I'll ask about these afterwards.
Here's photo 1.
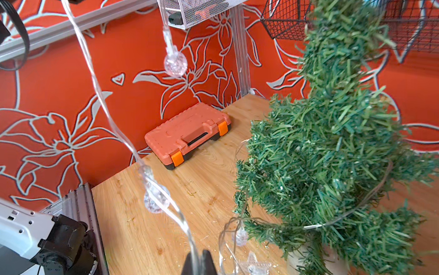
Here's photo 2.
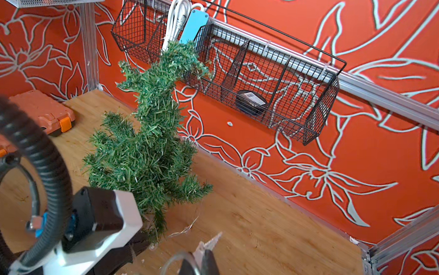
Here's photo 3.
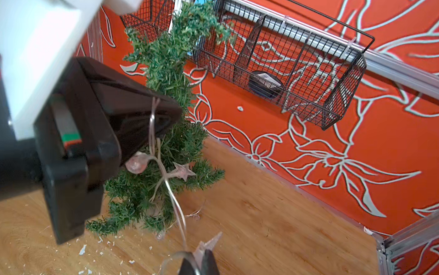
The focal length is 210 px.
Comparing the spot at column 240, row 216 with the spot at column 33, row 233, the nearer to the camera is the spot at column 33, row 233.
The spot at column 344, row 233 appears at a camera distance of 0.650 m.
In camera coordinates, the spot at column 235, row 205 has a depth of 0.600 m.
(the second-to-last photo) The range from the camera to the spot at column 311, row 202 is 0.751 m.
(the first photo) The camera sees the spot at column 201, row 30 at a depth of 0.760 m.
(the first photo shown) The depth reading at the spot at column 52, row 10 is 0.496 m.
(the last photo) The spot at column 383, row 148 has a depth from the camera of 0.609 m.
